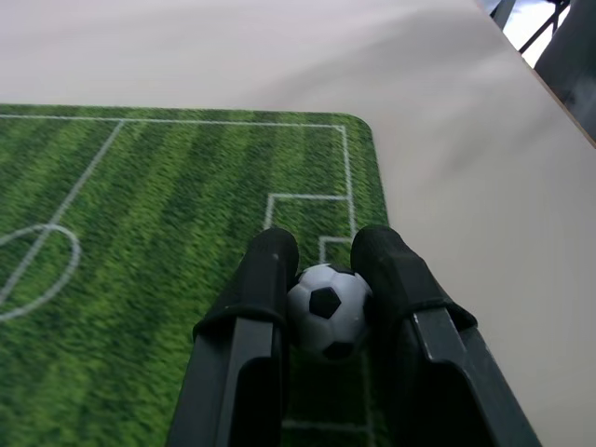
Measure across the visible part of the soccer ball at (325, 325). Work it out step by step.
Real size ≈ 2.1 cm
Endpoints: (322, 360), (332, 264)
Size in the image = √((332 − 322)² + (360 − 264)²) = 97 px
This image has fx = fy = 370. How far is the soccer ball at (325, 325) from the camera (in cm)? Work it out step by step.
Distance from the camera = focal length × real size / size in the image = 370 × 2.1 / 97 = 8.0 cm
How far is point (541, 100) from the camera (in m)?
0.20
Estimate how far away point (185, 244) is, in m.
0.12
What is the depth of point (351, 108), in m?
0.19
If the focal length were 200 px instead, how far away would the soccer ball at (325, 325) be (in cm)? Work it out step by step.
Distance from the camera = focal length × real size / size in the image = 200 × 2.1 / 97 = 4.3 cm
